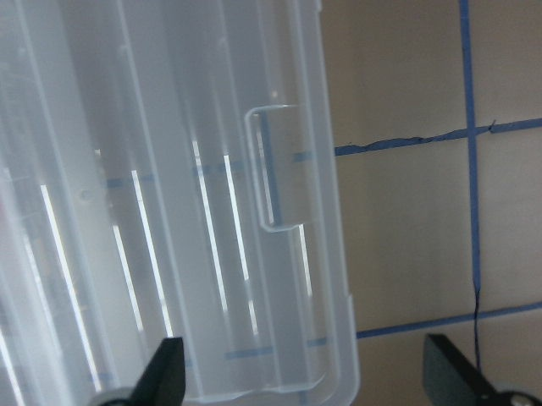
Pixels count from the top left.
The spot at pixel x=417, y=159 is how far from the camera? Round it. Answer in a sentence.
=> The depth of the spot at pixel x=417, y=159 is 46 centimetres.
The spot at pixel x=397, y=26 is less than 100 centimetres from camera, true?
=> Yes
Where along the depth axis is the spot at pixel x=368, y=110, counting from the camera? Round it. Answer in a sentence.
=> Looking through the camera, the spot at pixel x=368, y=110 is about 44 centimetres away.
